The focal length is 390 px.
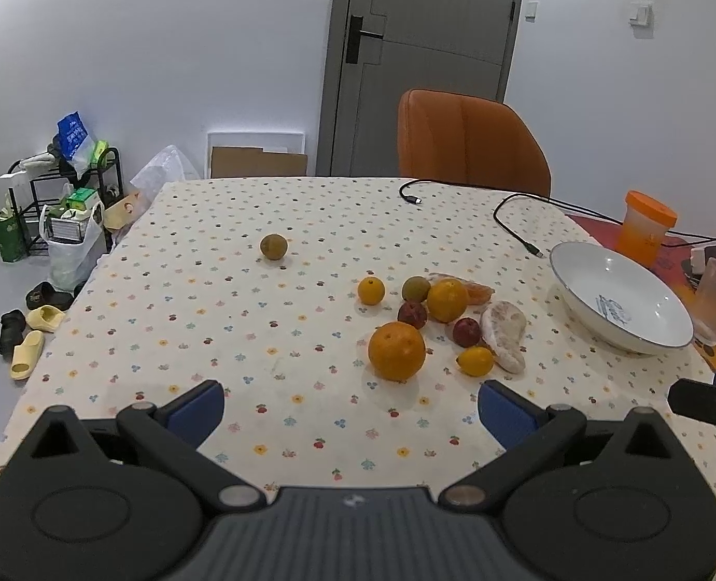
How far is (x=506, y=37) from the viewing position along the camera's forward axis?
1.48 meters

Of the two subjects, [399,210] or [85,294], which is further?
[399,210]

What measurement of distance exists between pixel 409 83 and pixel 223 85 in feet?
2.78

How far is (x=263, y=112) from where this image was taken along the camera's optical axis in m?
1.58

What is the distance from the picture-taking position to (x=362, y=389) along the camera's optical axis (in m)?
0.27

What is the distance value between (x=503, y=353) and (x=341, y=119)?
160.7 cm

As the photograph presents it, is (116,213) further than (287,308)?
Yes

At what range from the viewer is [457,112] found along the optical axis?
781mm

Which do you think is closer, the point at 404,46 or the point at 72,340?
the point at 72,340

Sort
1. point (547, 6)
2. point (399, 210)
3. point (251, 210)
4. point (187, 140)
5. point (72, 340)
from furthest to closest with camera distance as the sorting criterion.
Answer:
point (187, 140), point (547, 6), point (399, 210), point (251, 210), point (72, 340)

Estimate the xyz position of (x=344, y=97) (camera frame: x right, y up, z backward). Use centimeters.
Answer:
(-6.1, 87.5, -159.3)

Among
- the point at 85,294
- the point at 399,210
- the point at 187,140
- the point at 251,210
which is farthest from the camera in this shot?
the point at 187,140

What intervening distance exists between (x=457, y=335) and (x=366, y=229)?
207 mm

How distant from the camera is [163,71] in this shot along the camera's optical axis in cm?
137.2

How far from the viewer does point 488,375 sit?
0.29m

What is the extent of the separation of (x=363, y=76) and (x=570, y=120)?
0.91 meters

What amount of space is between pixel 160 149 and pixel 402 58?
120.6cm

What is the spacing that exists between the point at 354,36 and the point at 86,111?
4.345 feet

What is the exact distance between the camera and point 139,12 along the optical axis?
3.854 ft

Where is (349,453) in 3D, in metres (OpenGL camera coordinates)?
(-0.005, -0.101, -0.224)

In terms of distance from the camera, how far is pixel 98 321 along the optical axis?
11.03 inches

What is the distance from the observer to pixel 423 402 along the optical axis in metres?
0.26

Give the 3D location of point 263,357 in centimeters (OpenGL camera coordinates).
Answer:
(-7.1, -5.0, -28.1)
